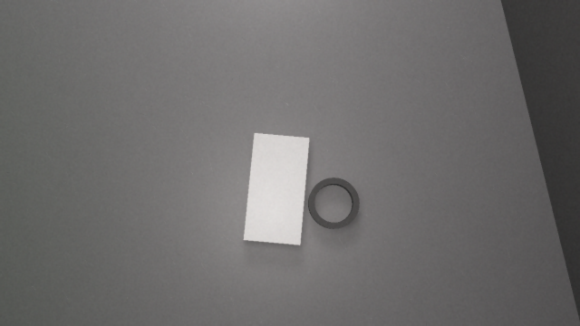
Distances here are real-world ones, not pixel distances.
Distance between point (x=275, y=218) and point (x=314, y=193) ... 3.6 inches
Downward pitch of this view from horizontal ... 82 deg
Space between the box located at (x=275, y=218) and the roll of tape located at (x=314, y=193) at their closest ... 0.3 inches
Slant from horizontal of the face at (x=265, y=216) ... 0 deg
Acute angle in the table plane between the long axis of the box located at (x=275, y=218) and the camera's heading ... 4 deg
